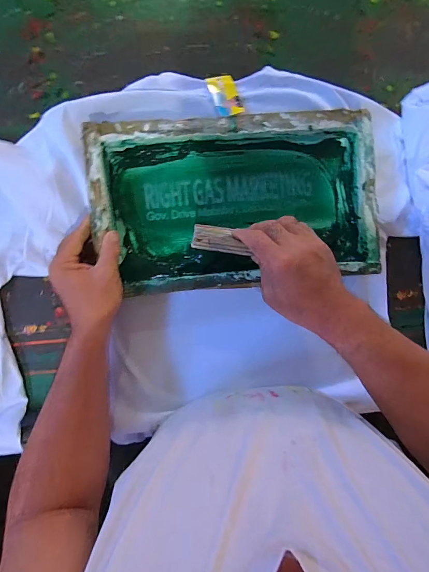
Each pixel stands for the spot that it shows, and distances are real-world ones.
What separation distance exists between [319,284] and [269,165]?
22.7 centimetres

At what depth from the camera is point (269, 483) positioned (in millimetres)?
278

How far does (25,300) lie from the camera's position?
0.480 m

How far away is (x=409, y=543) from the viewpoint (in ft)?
0.716

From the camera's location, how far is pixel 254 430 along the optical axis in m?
0.347

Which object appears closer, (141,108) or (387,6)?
(141,108)

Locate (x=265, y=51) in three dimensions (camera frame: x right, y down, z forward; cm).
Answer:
(7.9, -36.8, 50.1)

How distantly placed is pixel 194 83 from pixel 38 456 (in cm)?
53.1

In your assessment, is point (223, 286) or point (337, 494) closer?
point (337, 494)

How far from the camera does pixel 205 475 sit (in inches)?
11.66

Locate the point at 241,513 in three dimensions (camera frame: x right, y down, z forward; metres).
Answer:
(0.022, 0.180, 0.254)

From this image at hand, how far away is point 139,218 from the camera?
47.9 centimetres

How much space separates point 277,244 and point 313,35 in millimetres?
395

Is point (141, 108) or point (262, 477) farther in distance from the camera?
point (141, 108)

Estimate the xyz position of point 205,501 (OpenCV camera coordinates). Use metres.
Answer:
(-0.008, 0.182, 0.271)

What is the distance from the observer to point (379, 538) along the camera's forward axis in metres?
0.223

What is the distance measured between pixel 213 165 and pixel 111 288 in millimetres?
235

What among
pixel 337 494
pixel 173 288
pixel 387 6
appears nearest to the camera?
pixel 337 494

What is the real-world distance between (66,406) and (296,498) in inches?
10.93

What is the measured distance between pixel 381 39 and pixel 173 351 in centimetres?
59.9

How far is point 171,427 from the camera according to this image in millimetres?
374

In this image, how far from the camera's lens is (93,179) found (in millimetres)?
427

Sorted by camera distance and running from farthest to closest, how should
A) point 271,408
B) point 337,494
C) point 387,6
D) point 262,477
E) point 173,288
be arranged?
point 387,6
point 173,288
point 271,408
point 262,477
point 337,494
